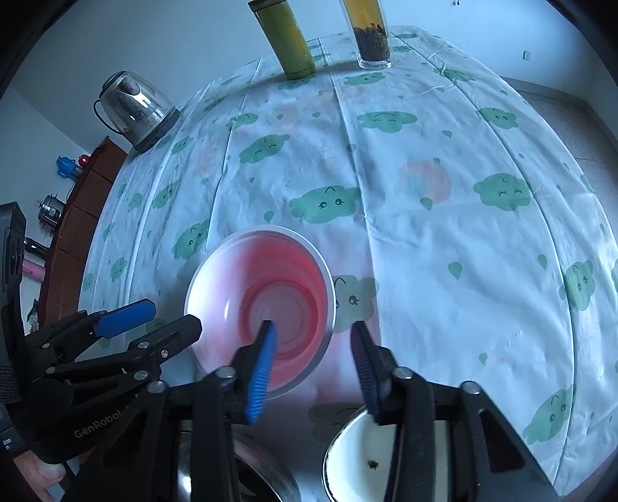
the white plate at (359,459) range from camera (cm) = 13
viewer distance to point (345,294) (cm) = 18
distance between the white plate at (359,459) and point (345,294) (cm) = 13
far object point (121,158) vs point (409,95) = point (121,158)
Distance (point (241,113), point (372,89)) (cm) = 22
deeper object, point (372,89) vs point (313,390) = point (372,89)
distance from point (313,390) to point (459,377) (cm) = 11
